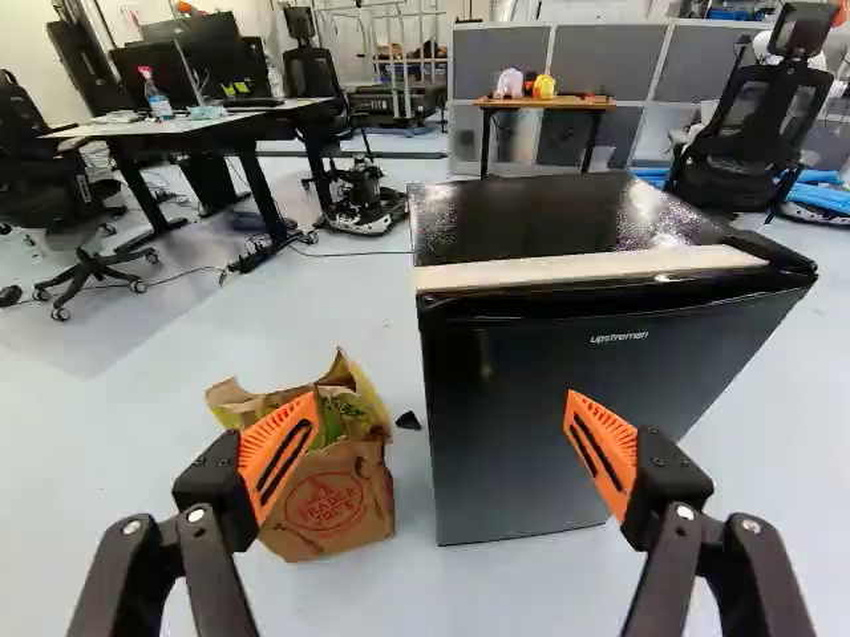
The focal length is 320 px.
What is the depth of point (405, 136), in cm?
491.4
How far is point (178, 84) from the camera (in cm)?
153.6
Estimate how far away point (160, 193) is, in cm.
304.1
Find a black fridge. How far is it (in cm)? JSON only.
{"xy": [511, 412], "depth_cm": 43.7}
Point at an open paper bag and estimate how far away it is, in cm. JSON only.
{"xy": [332, 502], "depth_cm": 73.1}
